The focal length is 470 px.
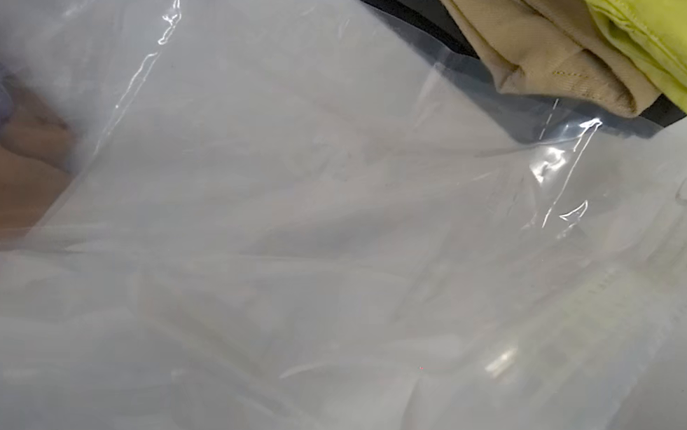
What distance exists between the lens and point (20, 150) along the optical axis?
1.048 feet

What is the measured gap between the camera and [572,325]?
0.822 ft

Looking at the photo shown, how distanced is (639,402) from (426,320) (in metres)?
0.126

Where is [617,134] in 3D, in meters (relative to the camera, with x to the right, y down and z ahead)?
(0.179, -0.050, 0.286)

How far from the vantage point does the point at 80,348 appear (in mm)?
307

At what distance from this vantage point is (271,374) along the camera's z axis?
0.911 feet

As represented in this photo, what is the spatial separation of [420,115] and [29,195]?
0.245 meters

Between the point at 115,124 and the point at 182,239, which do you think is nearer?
the point at 182,239

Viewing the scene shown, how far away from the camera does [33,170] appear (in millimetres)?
321

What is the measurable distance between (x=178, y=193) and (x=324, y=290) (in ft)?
0.384

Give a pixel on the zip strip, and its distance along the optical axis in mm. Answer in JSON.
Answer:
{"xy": [629, 282], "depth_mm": 252}

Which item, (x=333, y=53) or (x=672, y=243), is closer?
(x=672, y=243)

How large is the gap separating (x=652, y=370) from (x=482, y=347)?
3.78 inches

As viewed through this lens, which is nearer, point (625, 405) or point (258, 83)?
point (625, 405)

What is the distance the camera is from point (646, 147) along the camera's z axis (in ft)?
0.915

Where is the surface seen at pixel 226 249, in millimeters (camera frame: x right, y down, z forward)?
(-70, 21, 312)

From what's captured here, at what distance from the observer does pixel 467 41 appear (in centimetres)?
30.7

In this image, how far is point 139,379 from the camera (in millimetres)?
293
